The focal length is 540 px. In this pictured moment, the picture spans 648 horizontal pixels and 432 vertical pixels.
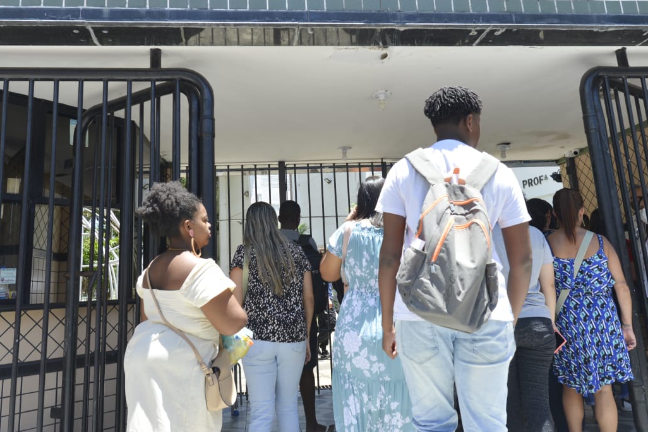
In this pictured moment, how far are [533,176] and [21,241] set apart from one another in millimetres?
6788

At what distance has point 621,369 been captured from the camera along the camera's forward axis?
10.3 ft

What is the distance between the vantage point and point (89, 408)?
4150 millimetres

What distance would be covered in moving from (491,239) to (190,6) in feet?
7.35

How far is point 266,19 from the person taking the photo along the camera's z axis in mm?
3122

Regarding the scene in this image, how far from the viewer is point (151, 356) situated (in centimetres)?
231

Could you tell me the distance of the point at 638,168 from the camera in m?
3.50

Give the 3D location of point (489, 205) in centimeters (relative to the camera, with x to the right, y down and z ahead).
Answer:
(63, -4, 203)

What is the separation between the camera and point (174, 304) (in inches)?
92.4

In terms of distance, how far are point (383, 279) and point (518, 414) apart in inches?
58.0

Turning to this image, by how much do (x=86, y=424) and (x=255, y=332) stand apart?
1113 millimetres

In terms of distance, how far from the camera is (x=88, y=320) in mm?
3280

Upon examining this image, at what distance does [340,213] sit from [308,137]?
3.38m

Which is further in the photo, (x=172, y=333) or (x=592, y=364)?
(x=592, y=364)

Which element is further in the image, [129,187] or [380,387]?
[129,187]

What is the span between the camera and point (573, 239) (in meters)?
3.24

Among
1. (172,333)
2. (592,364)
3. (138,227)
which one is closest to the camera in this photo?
(172,333)

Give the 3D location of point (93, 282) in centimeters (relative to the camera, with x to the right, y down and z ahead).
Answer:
(-145, 41, 344)

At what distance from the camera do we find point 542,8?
335 centimetres

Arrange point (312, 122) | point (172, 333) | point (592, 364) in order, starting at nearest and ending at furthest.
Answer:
point (172, 333), point (592, 364), point (312, 122)

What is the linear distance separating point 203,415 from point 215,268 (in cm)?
64

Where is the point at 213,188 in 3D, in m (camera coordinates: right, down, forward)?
(-0.68, -0.17, 3.35)
